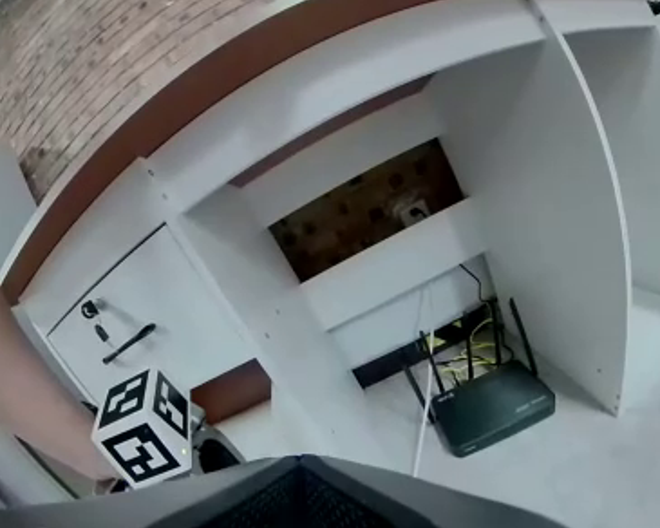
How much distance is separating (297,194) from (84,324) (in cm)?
52.8

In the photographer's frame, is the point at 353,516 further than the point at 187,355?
No

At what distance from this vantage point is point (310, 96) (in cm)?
27.0

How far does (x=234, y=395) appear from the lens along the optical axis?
1.463 feet

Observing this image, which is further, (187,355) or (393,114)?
(393,114)

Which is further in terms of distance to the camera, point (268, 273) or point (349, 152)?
point (349, 152)

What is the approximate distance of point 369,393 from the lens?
31.97 inches

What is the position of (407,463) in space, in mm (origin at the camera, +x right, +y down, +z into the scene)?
(190, 448, 514)

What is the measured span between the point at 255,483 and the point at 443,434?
64.4 centimetres

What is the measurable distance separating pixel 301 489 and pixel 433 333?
834 millimetres

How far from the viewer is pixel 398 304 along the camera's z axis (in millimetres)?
813

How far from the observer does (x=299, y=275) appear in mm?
850

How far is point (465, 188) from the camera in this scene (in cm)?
69.0

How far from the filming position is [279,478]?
7.4 cm

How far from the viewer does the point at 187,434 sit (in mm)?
192

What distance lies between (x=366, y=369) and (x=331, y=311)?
0.895ft

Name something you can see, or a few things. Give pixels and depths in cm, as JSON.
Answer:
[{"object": "black router", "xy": [489, 407], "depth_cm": 51.6}]

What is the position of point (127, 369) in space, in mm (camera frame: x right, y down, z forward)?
(-285, 138, 305)
